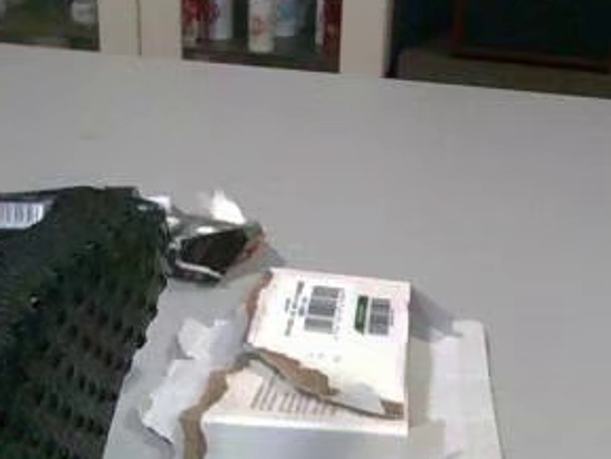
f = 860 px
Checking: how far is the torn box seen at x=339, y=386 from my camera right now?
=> That's 10.8 inches.
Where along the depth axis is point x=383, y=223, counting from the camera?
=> Around 17.1 inches.
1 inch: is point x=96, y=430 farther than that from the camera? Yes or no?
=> yes
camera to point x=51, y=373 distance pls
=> I'd estimate 3.0 inches.
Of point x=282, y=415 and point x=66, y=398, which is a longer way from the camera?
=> It would be point x=282, y=415.
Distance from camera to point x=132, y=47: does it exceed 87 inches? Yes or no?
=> no
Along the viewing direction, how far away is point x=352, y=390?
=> 10.8 inches from the camera.
